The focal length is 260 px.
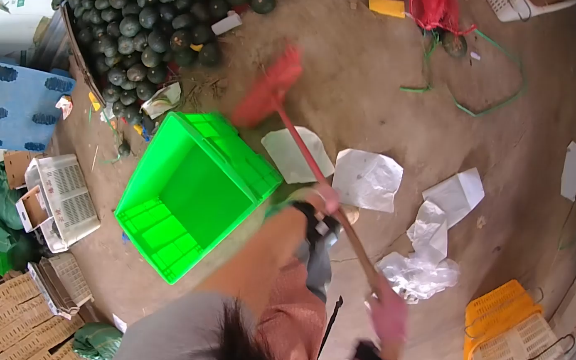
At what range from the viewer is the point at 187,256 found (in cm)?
106.8

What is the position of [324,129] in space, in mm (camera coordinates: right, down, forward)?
(138, -187, 929)

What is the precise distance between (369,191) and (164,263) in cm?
88.3

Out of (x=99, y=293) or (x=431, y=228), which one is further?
(x=99, y=293)

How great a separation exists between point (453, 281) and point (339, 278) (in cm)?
52.0

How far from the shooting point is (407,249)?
92.5cm

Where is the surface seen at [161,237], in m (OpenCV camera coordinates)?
(-0.565, 0.266, 1.034)

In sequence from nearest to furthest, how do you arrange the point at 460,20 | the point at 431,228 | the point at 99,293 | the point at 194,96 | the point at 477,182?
1. the point at 460,20
2. the point at 477,182
3. the point at 431,228
4. the point at 194,96
5. the point at 99,293

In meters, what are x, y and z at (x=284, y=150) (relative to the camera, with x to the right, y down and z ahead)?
(-0.011, -0.108, 0.936)

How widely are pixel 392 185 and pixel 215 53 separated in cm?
83.3

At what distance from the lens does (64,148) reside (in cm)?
134.1

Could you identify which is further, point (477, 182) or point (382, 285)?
point (477, 182)

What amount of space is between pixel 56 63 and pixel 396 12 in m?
2.060

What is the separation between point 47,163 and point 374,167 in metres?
1.752

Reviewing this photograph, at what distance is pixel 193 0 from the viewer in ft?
2.619

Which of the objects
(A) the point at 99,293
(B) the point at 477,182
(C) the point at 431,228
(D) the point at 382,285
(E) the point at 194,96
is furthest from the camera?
(A) the point at 99,293

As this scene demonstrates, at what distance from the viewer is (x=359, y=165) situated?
91.0 cm

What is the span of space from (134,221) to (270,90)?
31.89 inches

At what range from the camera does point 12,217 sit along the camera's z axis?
4.447ft

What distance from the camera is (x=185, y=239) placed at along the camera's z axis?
3.730 ft

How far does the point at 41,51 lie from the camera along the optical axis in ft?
3.017

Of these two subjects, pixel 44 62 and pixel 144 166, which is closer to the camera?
pixel 144 166

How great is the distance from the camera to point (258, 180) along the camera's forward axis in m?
0.851
